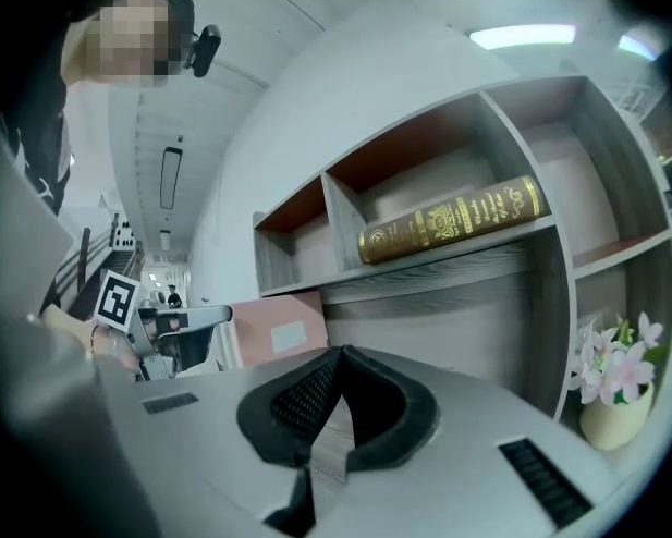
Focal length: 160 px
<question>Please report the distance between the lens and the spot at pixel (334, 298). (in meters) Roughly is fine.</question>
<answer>0.44 m or so.</answer>
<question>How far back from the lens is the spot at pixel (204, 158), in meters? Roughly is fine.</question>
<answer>The camera is 1.55 m from the spot at pixel (204, 158).</answer>
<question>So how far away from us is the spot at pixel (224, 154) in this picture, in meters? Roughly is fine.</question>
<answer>Looks like 1.45 m.</answer>
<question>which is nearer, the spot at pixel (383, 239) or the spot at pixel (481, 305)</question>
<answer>The spot at pixel (383, 239), it seems.</answer>
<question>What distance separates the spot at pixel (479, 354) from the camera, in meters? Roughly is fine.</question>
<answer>0.23 m.</answer>
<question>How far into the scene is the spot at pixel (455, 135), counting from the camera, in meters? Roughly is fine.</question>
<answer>Somewhere near 0.21 m.</answer>
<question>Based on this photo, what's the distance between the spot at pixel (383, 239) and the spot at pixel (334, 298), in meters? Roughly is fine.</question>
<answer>About 0.28 m.</answer>
